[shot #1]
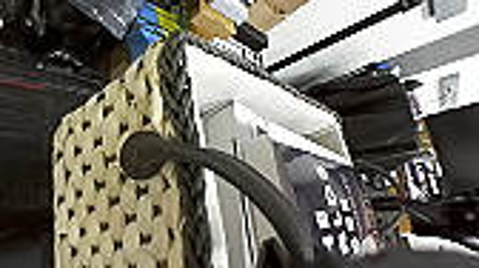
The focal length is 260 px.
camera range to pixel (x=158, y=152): 0.121 metres.
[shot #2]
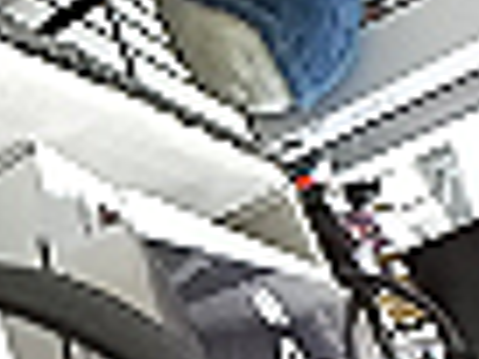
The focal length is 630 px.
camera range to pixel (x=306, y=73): 0.509 metres.
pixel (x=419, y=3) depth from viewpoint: 0.572 metres.
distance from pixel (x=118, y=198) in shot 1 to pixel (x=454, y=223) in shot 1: 0.451 metres.
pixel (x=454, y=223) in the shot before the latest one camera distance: 0.368 metres.
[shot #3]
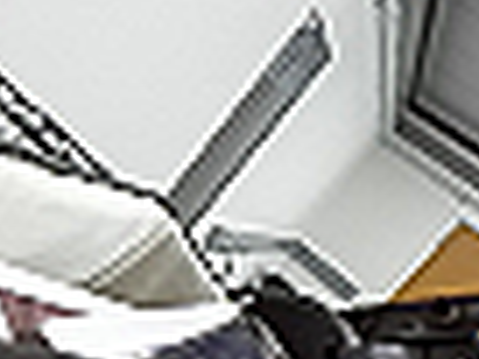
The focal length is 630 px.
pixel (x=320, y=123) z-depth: 2.769 metres.
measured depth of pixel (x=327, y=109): 2.681 metres.
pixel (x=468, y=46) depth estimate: 3.233 metres.
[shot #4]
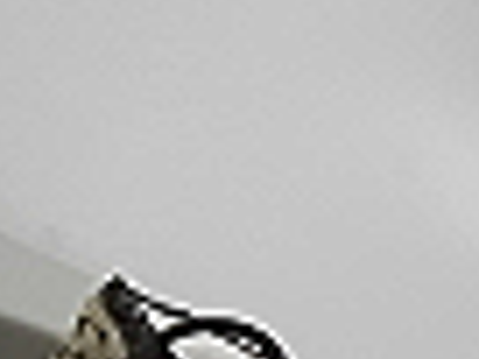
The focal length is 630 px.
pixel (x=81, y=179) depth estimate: 0.529 metres.
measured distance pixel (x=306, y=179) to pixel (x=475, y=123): 0.267 metres.
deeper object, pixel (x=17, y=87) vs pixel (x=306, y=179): Pixel (x=306, y=179).
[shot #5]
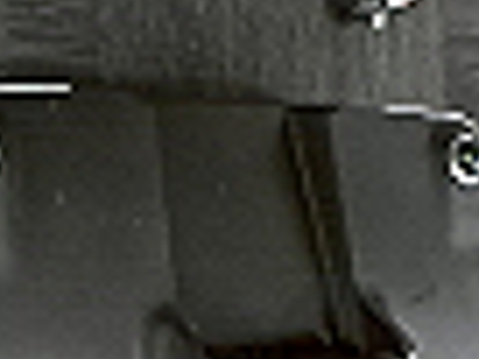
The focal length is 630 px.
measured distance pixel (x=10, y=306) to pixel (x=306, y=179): 0.337 metres.
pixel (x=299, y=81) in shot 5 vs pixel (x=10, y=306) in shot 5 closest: Pixel (x=10, y=306) in shot 5.
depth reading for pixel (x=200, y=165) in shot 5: 0.614 metres.
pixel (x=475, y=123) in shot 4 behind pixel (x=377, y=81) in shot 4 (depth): 0.144 metres.
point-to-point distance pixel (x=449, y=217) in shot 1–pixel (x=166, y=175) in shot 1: 0.435 metres.
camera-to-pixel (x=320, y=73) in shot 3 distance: 2.264 metres.
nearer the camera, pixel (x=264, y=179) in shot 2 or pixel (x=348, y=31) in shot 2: Pixel (x=264, y=179) in shot 2.
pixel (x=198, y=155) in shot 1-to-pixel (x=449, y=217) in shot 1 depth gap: 0.262 metres.
